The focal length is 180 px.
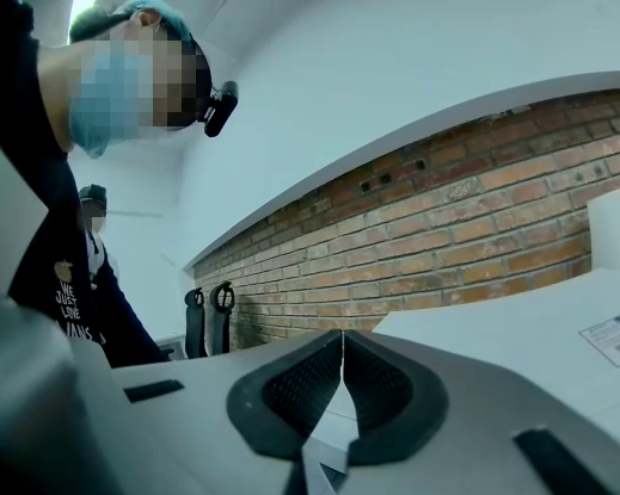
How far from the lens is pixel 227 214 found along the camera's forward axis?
1.00 metres

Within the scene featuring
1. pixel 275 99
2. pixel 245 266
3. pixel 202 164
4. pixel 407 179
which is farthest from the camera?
pixel 202 164

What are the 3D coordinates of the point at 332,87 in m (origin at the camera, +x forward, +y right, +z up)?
(0.501, 0.059, 0.558)

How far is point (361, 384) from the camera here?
0.255ft

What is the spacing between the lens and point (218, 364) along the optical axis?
0.202 feet

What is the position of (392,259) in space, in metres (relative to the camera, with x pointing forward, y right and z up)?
(0.527, 0.257, -0.039)

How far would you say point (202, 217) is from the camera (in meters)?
1.35

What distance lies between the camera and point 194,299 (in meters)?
1.49

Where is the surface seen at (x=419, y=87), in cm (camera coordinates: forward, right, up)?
(31.3, 26.5, 41.6)

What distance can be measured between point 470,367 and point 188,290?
266.3cm

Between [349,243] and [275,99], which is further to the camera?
[275,99]

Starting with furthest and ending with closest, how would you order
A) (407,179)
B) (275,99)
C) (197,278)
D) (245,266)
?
(197,278)
(245,266)
(275,99)
(407,179)

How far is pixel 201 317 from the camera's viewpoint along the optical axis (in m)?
1.38

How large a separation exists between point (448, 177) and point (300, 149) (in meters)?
0.49

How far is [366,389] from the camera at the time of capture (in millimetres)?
74

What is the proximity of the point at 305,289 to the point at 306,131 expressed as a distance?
2.071ft

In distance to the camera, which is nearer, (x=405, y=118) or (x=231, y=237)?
(x=405, y=118)

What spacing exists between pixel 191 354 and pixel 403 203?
2.12 m

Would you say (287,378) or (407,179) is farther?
(407,179)

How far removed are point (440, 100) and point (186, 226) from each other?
2172mm

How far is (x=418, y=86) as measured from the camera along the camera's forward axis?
31.4 centimetres

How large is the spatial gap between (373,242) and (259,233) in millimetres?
677

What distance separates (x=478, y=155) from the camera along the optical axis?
333 mm
